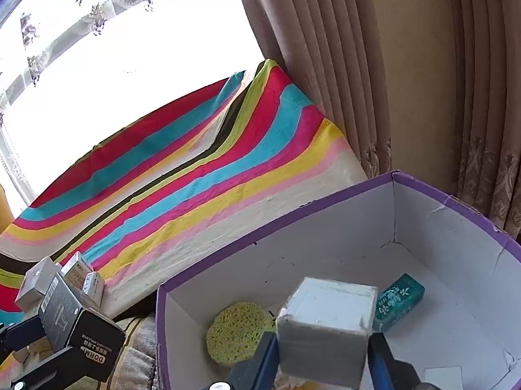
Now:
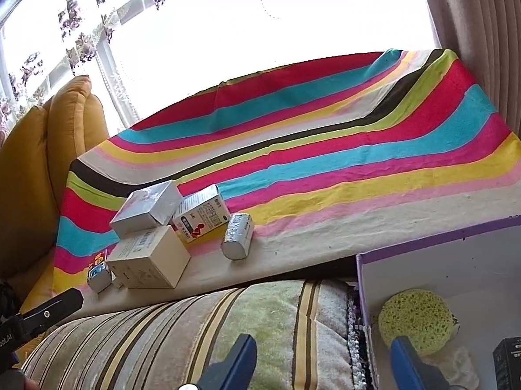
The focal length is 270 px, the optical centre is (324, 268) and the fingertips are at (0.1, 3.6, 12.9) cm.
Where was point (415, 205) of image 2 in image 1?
[218, 225]
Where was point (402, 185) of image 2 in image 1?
[212, 209]
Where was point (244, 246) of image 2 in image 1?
[95, 299]
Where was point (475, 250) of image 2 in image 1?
[281, 249]
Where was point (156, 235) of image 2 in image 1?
[41, 304]
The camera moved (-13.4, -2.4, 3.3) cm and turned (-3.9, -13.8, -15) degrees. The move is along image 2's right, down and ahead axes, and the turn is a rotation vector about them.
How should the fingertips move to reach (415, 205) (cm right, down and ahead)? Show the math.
In image 1: (218, 225)
Lens distortion: too large to triangulate
Estimated depth: about 28.2 cm
Right of the camera: about 10.1 cm
Down from the camera: about -6.9 cm
From the fingertips = (right, down, depth) - fingertips = (10.1, -6.9, 28.2) - (0.1, 3.6, 12.9) = (10.0, -10.5, 15.3) cm
Between the fingers? no
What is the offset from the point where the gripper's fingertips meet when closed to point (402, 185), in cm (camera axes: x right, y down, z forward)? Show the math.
In image 1: (212, 209)
Lens distortion: too large to triangulate
Estimated depth: about 31.2 cm
Right of the camera: about 9.6 cm
Down from the camera: about -10.2 cm
From the fingertips = (right, down, depth) - fingertips = (9.6, -10.2, 31.2) - (0.1, 3.6, 12.9) = (9.5, -13.8, 18.3) cm
Between the fingers? no
